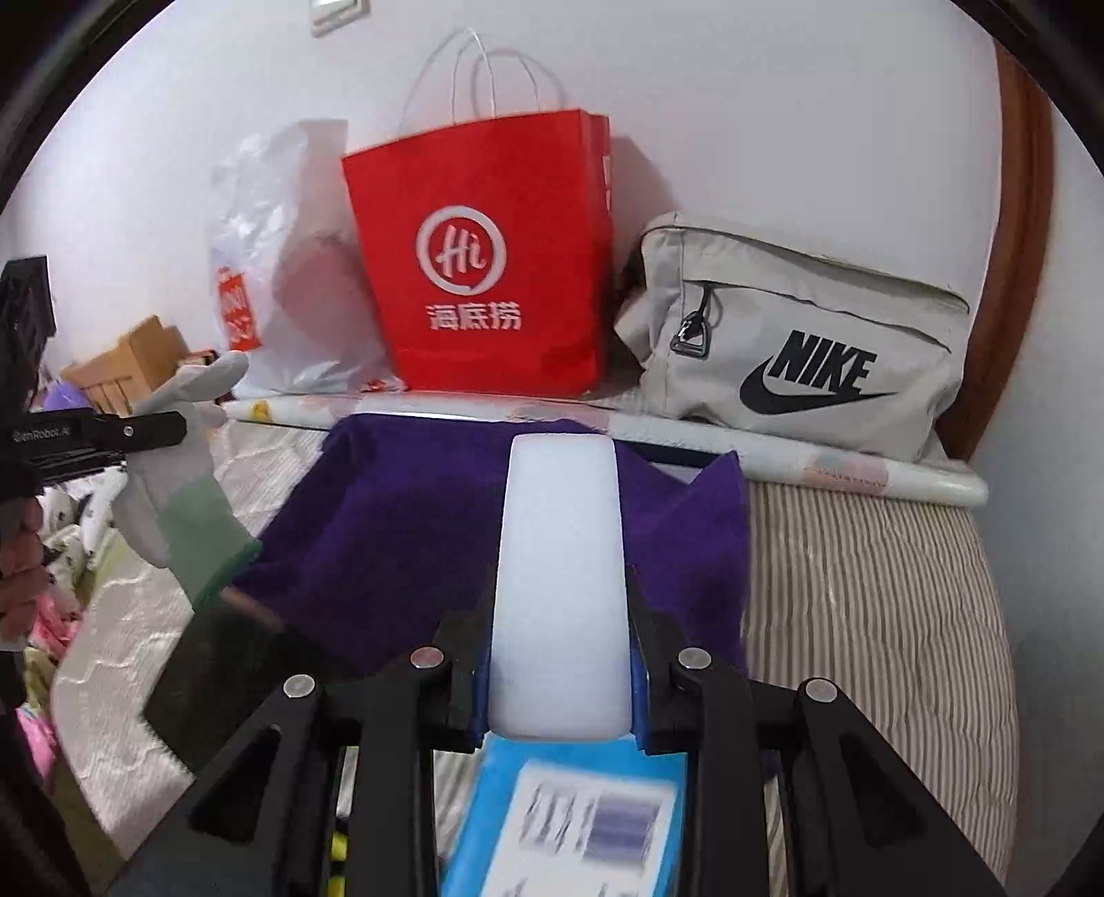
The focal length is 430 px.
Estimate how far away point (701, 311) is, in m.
0.316
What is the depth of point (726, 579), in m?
0.231
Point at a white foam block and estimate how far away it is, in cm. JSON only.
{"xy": [561, 683], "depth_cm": 8.0}
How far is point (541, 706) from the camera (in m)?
0.077
